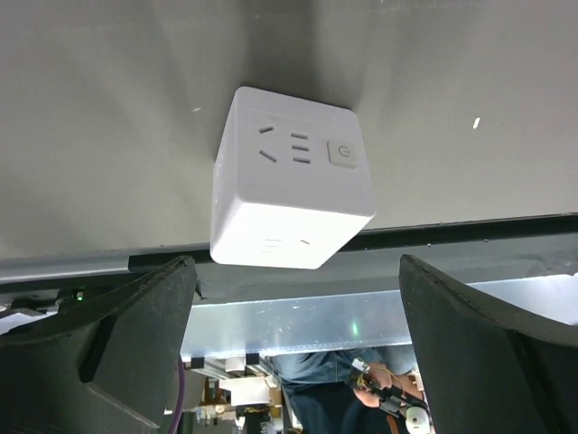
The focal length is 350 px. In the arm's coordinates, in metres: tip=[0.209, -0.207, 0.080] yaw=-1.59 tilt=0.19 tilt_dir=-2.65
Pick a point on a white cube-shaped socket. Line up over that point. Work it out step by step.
White cube-shaped socket: at (289, 193)
Going straight down, the gripper lands at: (293, 240)
Gap right in the image ≈ -0.001 m
Gap up in the image ≈ 0.029 m
Image right, in the arm's axes = (cos(yaw), sin(yaw)) = (cos(-1.59), sin(-1.59)) = (-0.019, -1.000)
Image up, in the arm's axes = (-sin(yaw), cos(yaw)) = (1.000, -0.019)
Move = gap right * image right + gap up * image up = -0.001 * (-0.019, -1.000) + 0.029 * (1.000, -0.019) = (0.029, 0.000) m
Target = tip + move = (0.209, -0.207) + (0.029, 0.000) = (0.238, -0.207) m
Length of the move = sqrt(0.029^2 + 0.000^2) = 0.029 m
Lined up before moving (within 0.02 m)? 0.029 >= 0.02, so no
